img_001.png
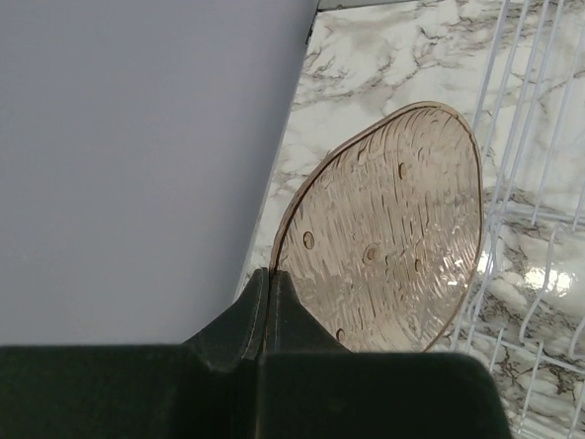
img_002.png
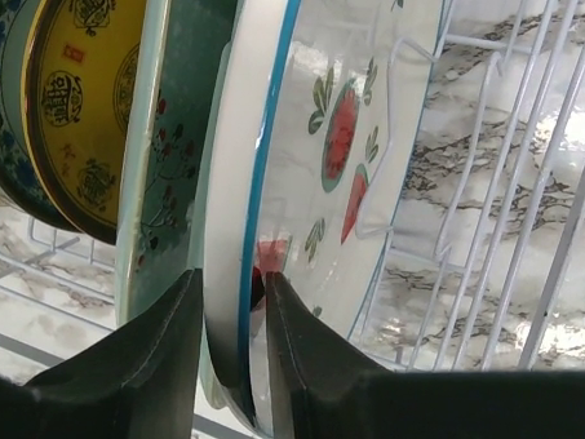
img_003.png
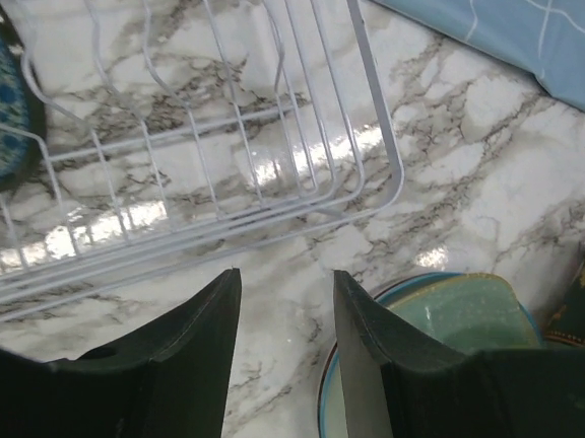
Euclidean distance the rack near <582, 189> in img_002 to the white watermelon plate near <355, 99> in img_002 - 16 cm.
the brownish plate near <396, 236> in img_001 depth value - 19 cm.
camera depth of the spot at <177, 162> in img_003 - 29 cm.
